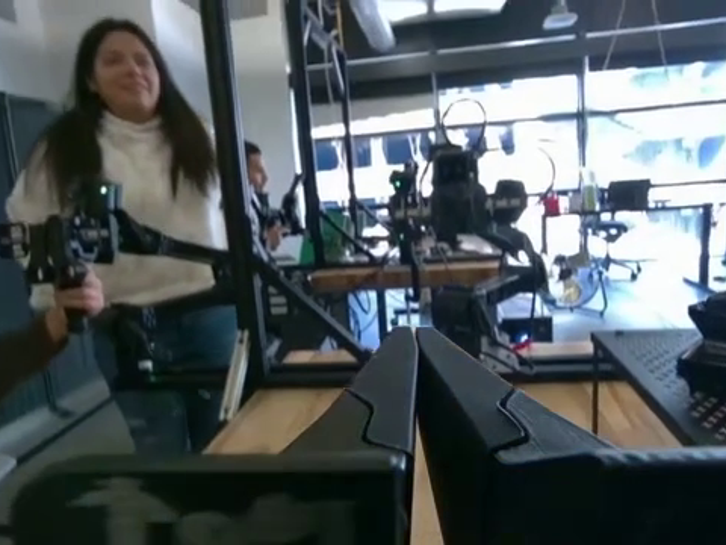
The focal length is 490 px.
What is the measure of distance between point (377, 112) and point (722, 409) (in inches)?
187.83

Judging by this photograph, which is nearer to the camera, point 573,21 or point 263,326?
point 263,326

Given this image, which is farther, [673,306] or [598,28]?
[598,28]

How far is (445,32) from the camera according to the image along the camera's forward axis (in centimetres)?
454.9

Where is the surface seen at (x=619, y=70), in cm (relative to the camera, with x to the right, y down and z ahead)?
(229.8, -180.9, 430.4)

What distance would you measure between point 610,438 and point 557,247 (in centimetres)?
426.6

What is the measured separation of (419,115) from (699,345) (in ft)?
15.143

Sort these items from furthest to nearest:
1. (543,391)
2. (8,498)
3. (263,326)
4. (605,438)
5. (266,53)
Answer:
(266,53)
(8,498)
(263,326)
(543,391)
(605,438)

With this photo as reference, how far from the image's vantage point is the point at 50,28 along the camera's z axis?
127.98 inches

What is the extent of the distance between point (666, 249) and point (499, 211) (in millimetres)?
4545

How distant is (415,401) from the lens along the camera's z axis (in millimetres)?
81

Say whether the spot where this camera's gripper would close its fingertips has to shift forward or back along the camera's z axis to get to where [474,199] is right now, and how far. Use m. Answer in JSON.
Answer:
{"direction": "forward", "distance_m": 0.545}

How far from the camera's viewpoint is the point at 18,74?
3.025 m

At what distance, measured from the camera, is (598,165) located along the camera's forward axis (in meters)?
4.488

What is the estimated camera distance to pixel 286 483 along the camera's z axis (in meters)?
0.034

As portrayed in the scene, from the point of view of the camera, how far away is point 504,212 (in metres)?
0.670

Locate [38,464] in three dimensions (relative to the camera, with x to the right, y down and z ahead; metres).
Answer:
(-1.551, 0.916, 2.385)

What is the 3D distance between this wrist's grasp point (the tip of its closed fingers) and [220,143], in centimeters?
74.0

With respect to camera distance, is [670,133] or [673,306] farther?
[670,133]

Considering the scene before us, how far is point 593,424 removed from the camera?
2.084 ft

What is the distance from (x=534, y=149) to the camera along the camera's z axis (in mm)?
4589

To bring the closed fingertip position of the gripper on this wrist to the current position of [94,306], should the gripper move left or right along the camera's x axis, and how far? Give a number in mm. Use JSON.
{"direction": "left", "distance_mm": 383}

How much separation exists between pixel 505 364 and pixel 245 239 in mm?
471

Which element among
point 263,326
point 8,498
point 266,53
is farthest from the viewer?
point 266,53

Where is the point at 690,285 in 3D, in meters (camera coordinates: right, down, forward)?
(2.909, 0.114, 4.257)

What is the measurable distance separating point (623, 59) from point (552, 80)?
615 millimetres

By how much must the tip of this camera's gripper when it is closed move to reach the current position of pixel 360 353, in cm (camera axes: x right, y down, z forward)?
(-1.7, 11.6, 71.1)
